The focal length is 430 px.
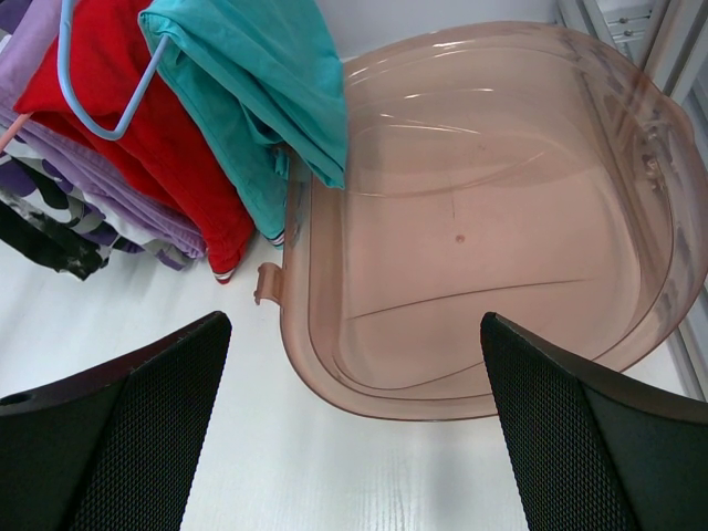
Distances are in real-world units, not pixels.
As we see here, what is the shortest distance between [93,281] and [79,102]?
382 millimetres

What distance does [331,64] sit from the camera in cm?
49.3

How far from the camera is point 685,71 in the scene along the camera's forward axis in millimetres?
369

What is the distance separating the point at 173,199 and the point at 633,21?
2.120 feet

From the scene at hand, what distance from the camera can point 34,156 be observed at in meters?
0.342

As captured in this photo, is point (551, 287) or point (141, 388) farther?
point (551, 287)

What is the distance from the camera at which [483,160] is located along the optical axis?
1.706 feet

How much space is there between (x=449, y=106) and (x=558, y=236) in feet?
0.747

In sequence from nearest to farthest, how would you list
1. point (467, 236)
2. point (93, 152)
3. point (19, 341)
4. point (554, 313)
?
point (93, 152) → point (554, 313) → point (467, 236) → point (19, 341)

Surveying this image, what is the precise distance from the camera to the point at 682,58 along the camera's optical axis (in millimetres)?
359

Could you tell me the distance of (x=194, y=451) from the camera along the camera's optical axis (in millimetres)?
120

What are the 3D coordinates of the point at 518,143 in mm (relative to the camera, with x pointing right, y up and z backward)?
(192, 151, -519)

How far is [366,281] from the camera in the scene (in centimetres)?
47.6

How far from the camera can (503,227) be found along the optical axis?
471mm

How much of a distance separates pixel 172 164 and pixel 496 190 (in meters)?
0.343

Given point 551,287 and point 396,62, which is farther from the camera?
point 396,62

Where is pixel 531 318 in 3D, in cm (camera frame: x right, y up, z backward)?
(16.6, -4.8, -41.6)

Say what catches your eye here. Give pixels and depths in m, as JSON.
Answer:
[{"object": "translucent brown tub", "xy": [486, 221], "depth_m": 0.479}]
